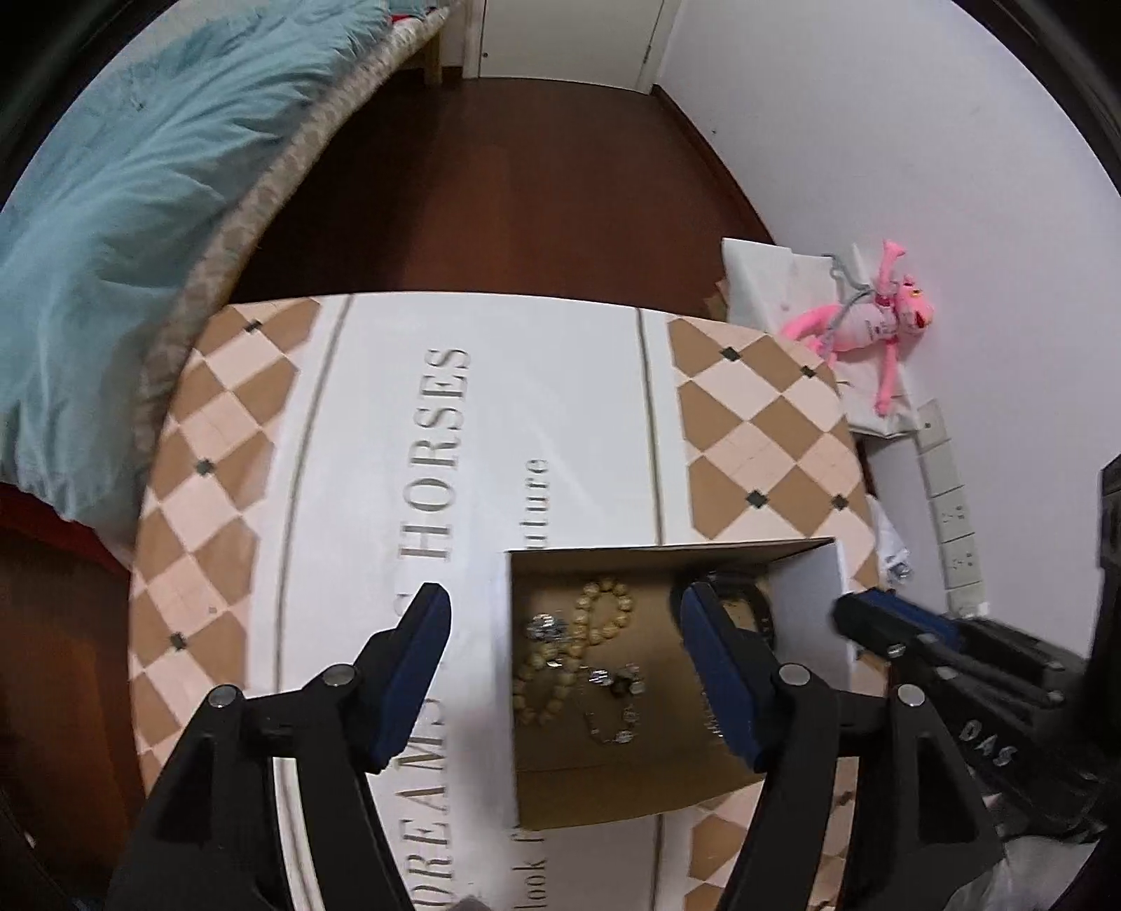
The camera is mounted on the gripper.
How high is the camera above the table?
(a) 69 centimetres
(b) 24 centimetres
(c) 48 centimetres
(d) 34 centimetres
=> (b) 24 centimetres
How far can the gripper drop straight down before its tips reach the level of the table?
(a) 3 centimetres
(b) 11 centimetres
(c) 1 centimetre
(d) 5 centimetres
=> (b) 11 centimetres
